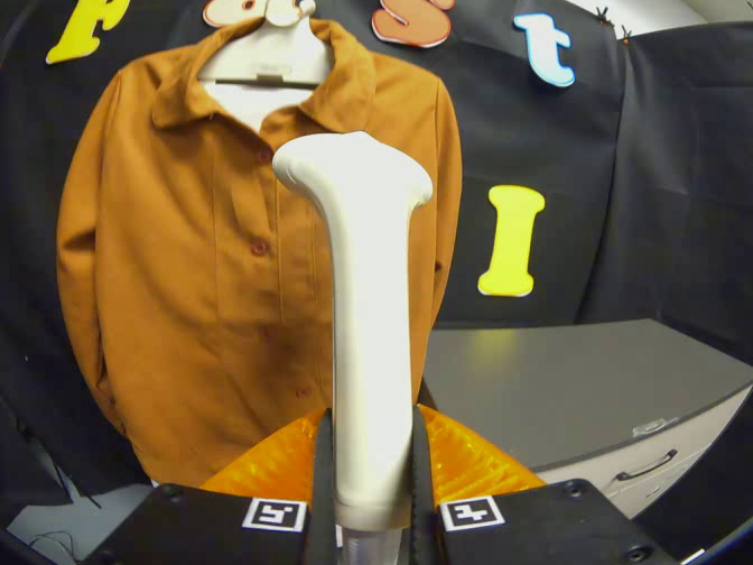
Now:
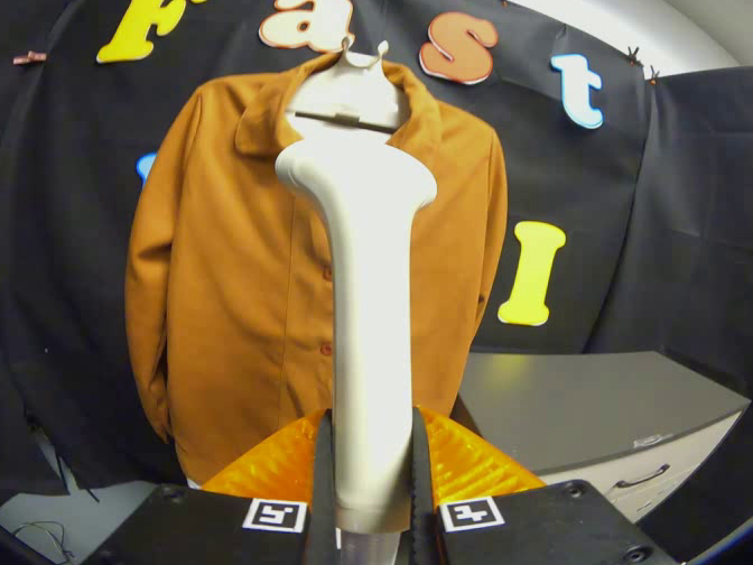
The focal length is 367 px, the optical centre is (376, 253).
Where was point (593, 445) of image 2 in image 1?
[592, 436]
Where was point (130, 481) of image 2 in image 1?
[128, 485]
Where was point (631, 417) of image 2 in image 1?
[629, 397]
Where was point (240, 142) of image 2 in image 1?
[156, 117]
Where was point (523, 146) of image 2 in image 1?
[490, 108]
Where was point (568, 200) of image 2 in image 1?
[544, 161]
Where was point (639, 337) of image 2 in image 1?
[633, 304]
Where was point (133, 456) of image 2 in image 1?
[122, 459]
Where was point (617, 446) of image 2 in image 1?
[618, 436]
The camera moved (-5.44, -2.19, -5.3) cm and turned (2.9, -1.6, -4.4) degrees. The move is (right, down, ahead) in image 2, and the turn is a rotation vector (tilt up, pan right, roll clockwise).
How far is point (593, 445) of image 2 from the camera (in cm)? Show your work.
Match in image 1: (592, 436)
Lens distortion: too large to triangulate
Depth: about 29.5 cm
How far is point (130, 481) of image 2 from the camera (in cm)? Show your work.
Match in image 1: (128, 485)
Lens distortion: too large to triangulate
Depth: about 73.5 cm
